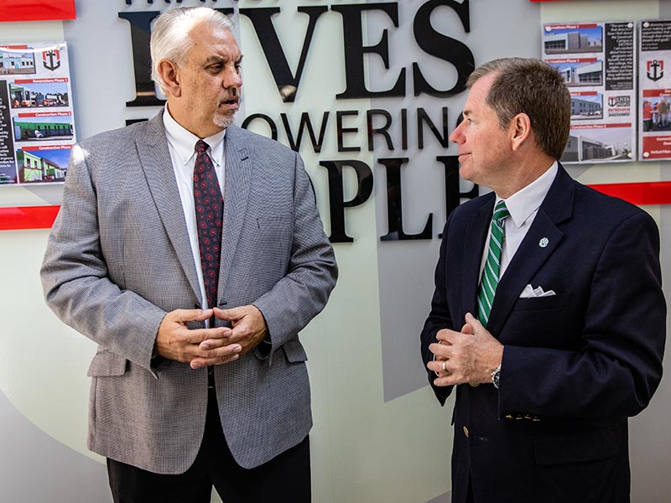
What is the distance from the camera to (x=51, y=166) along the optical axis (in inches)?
95.9

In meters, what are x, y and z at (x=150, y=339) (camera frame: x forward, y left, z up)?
(1.63, 0.47, -0.22)

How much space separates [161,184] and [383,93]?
1.04 m

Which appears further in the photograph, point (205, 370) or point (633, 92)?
point (633, 92)

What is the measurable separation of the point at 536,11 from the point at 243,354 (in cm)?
172

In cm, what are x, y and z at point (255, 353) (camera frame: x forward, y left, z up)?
(179, 22, -28)

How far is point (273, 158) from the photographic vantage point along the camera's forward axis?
193cm

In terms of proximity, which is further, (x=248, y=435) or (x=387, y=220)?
(x=387, y=220)

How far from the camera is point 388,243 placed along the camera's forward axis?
100 inches

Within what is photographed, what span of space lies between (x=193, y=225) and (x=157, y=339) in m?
0.33

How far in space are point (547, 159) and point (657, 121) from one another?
1.18 meters

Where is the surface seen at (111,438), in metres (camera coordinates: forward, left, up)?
(1.80, 0.62, -0.52)

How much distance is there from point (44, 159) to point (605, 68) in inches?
84.8

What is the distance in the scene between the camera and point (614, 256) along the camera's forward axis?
1.46 meters

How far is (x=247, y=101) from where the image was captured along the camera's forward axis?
8.08 feet

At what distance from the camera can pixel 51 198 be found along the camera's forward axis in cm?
247

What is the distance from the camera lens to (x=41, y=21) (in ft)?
7.85

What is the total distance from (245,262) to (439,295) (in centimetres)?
57

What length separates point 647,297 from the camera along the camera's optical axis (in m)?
1.48

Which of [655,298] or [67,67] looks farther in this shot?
[67,67]

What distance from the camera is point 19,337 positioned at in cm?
253
